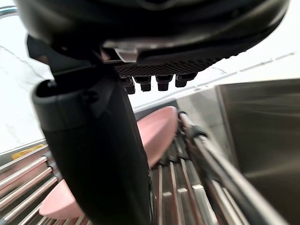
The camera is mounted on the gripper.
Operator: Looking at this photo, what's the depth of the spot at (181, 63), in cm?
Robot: 6.6cm
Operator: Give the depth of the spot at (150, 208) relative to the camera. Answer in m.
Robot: 0.072m
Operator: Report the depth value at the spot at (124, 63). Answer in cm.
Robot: 6.3cm
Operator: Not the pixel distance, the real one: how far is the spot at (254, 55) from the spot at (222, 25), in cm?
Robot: 43.2cm
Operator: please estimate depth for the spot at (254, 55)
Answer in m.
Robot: 0.375m
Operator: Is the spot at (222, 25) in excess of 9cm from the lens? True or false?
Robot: false
